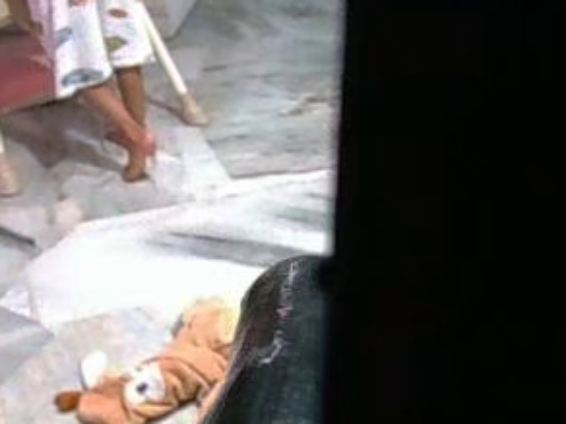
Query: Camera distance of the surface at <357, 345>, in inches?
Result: The camera is 2.2 inches from the surface at <357, 345>.
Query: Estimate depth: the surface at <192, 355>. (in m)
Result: The surface at <192, 355> sits about 1.191 meters away.
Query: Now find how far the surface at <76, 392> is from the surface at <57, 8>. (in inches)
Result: They're about 31.2 inches apart.
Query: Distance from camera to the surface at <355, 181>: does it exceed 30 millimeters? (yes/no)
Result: Yes.
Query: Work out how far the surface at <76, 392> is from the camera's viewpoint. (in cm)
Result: I'd say 117.7 centimeters.
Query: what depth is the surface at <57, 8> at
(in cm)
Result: It's roughly 159.7 centimeters from the lens.
